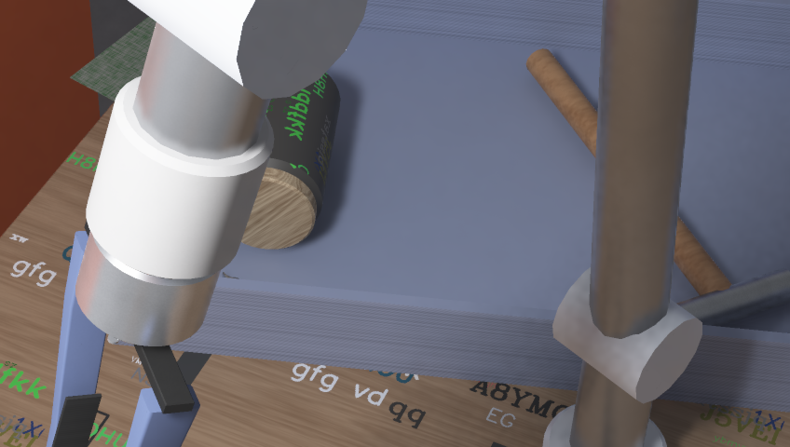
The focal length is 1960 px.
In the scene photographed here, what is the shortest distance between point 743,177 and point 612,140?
526 millimetres

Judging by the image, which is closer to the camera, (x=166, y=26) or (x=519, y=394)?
(x=166, y=26)

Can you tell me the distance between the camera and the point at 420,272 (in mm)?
1536

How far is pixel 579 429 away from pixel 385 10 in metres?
0.516

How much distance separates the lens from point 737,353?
1414mm

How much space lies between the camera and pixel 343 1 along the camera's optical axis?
2.398ft

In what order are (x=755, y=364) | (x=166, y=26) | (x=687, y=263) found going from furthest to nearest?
(x=687, y=263)
(x=755, y=364)
(x=166, y=26)

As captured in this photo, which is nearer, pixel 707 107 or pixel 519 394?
pixel 519 394

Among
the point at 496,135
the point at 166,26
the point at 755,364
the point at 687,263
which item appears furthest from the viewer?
the point at 496,135

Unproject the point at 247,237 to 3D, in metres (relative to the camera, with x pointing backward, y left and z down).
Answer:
(-1.532, 0.115, 0.011)

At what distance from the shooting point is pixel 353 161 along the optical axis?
5.320 ft

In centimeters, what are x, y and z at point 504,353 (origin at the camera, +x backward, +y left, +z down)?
(-143.9, -8.0, 9.5)

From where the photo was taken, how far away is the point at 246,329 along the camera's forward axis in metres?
1.448

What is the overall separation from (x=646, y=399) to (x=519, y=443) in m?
0.163

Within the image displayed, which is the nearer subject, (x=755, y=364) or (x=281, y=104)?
(x=755, y=364)

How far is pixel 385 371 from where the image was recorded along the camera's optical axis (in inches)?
57.71

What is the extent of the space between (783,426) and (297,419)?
35.7cm

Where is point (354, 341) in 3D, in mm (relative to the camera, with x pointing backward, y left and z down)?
(-1446, 30, 87)

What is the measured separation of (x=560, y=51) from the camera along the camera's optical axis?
1.732m

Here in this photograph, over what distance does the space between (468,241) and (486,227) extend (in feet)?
0.073

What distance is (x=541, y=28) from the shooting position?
5.644 feet

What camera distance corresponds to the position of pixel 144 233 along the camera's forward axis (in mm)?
779

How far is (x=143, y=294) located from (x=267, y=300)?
620mm
